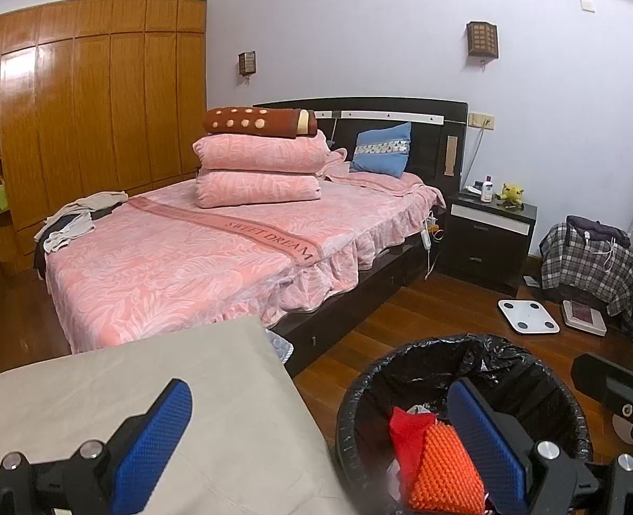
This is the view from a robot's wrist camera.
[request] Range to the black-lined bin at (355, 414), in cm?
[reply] approx. 36.5 cm
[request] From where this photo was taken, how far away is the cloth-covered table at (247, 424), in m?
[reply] approx. 0.367 m
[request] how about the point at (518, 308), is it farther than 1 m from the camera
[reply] yes
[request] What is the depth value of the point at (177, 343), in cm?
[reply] approx. 51.7 cm
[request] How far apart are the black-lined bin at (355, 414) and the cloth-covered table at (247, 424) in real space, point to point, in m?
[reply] approx. 0.138 m
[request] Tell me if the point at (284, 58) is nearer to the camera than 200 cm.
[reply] no
